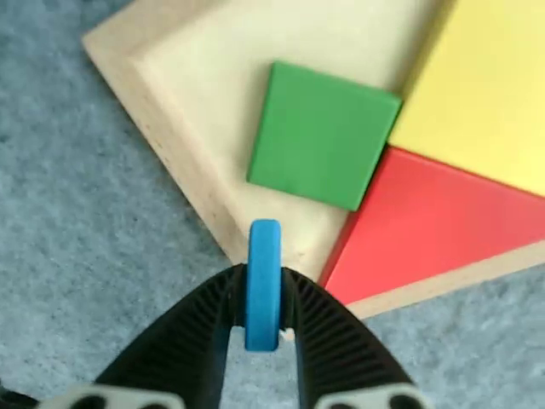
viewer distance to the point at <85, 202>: 134 millimetres
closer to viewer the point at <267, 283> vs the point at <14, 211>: the point at <267, 283>
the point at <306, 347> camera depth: 89 millimetres
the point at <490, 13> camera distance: 91 millimetres
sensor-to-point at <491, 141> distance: 105 millimetres
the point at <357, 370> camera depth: 82 millimetres
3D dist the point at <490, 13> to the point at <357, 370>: 87 millimetres
